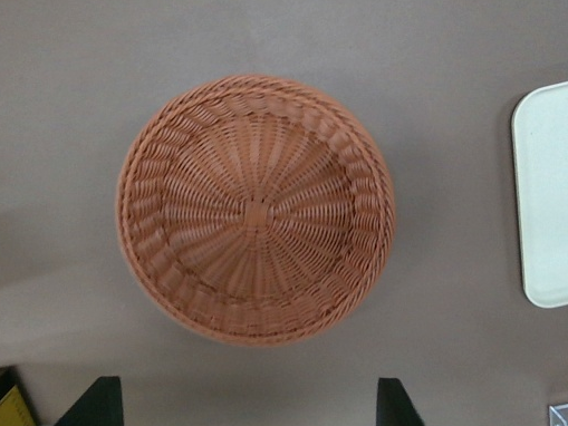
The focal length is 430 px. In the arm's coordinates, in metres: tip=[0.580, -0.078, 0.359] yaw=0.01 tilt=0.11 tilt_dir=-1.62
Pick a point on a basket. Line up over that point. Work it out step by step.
Basket: at (257, 209)
Going straight down, the gripper lands at: (274, 208)
Gap right in the image ≈ -0.020 m
Gap up in the image ≈ -0.001 m
Image right, in the arm's axes = (cos(yaw), sin(yaw)) = (cos(0.01), sin(0.01)) = (1.000, 0.010)
Image up, in the arm's axes = (-sin(yaw), cos(yaw)) = (-0.010, 1.000)
Move = gap right · image right + gap up · image up = -0.020 · (1.000, 0.010) + (-0.001) · (-0.010, 1.000) = (-0.020, -0.001) m
New position = tip + move = (0.580, -0.078) + (-0.020, -0.001) = (0.560, -0.079) m
Length of the move = √((-0.020)² + (-0.001)²) = 0.02002 m
Lined up before moving (within 0.02 m)? 0.02002 ≥ 0.02, so no
